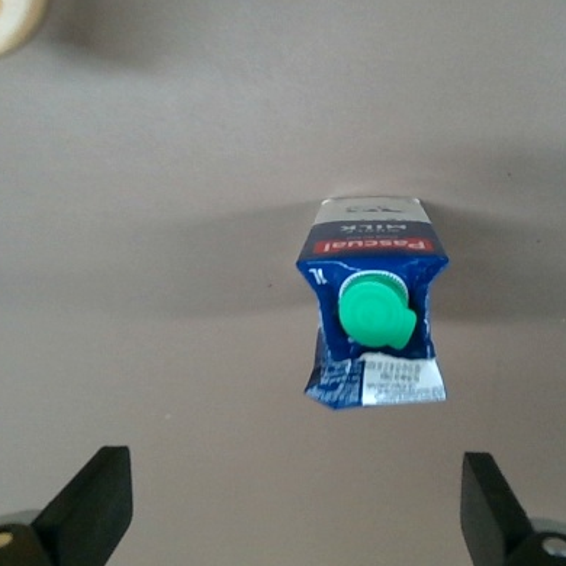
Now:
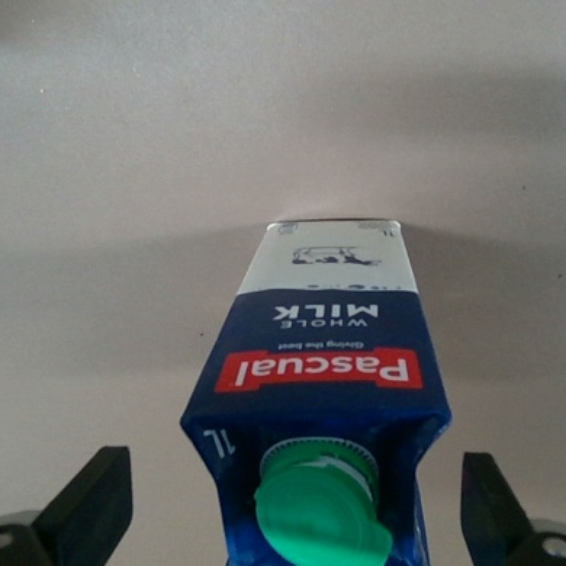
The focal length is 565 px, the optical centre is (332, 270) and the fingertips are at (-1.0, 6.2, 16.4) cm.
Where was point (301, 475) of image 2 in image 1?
[363, 288]
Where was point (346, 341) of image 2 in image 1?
[387, 236]
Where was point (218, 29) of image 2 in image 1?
[293, 62]
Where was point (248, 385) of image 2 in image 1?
[332, 250]
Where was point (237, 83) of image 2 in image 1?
[305, 98]
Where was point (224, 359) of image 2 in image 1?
[315, 243]
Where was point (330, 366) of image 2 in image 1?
[378, 243]
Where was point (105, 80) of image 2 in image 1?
[212, 96]
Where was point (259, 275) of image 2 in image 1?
[325, 217]
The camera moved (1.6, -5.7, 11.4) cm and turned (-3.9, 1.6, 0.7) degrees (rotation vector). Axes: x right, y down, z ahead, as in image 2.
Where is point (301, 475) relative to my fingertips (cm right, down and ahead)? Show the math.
Same point in image 1: (363, 288)
Lens distortion: small
With the camera's turn undone = (363, 288) rotated by (3.9, -1.6, -0.7) degrees = (347, 249)
Parallax in y = 249 - 475 = -226 px
Pixels from centre = 249 - 270 = -21 px
Depth = (focal length * move down - pixels from centre * move ahead) / parallax = (565 * (-5.7) - (-21) * 11.4) / (-226) = (-3220.5 - (-239.4)) / (-226) = -2981.1 / (-226) = 13.2 cm
Right of the camera = (x - centre x) * depth / focal length = (301 - 332) * 13.2 / 565 = -0.7 cm
Down from the camera = (y - centre y) * depth / focal length = (475 - 270) * 13.2 / 565 = 4.8 cm
From the fingertips = (right, down, depth) - fingertips = (-0.7, 4.8, 13.2) - (-1.0, 6.2, 16.4) = (0.3, -1.4, -3.2) cm
Between the fingers? maybe
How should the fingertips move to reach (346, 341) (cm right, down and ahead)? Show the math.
Same point in image 1: (387, 236)
Lens distortion: small
With the camera's turn undone = (387, 236) rotated by (3.9, -1.6, -0.7) degrees = (371, 197)
Parallax in y = 197 - 341 = -144 px
Pixels from centre = 197 - 270 = -73 px
Depth = (focal length * move down - pixels from centre * move ahead) / parallax = (565 * (-5.7) - (-73) * 11.4) / (-144) = (-3220.5 - (-832.2)) / (-144) = -2388.3 / (-144) = 16.6 cm
Right of the camera = (x - centre x) * depth / focal length = (346 - 332) * 16.6 / 565 = 0.4 cm
Down from the camera = (y - centre y) * depth / focal length = (341 - 270) * 16.6 / 565 = 2.1 cm
From the fingertips = (right, down, depth) - fingertips = (0.4, 2.1, 16.6) - (-1.0, 6.2, 16.4) = (1.4, -4.1, 0.2) cm
Between the fingers? no
